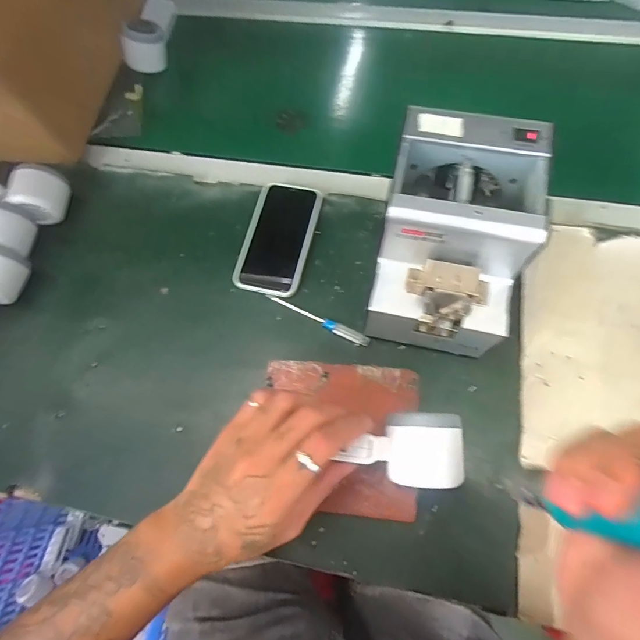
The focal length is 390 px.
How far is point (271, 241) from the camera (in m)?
0.455
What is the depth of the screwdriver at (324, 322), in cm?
43.0
